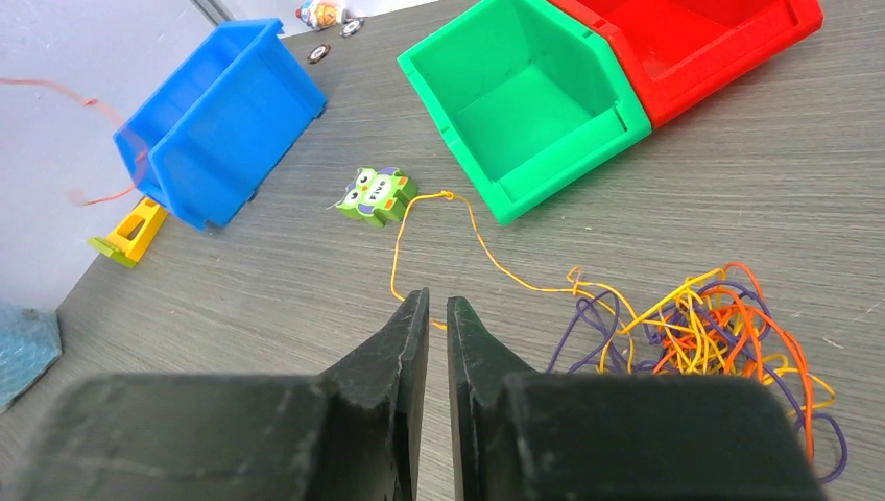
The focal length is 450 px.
**Ignore everything else; how wide is the blue bin seen at (x=222, y=119)?**
9.4 inches

**The green plastic bin seen at (x=518, y=78) to the blue bin seen at (x=222, y=119), how far?**
12.5 inches

**Find the depth of the green owl-shaped toy seen at (x=382, y=190).**
16.0 inches

